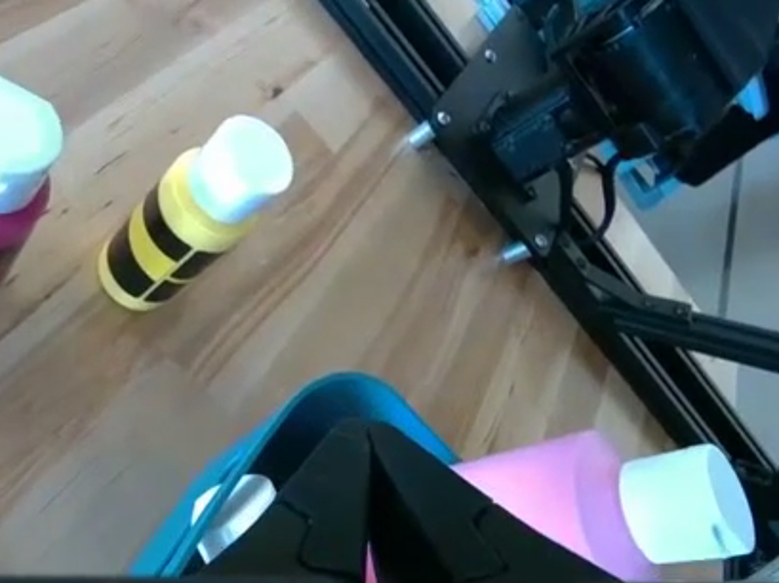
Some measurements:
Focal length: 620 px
Is the yellow bottle more than 0.06 m wide? Return JSON. -> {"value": false}
Would the yellow bottle have to shift to the right or to the left to be centred horizontally in the shot? Return JSON. -> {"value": "right"}
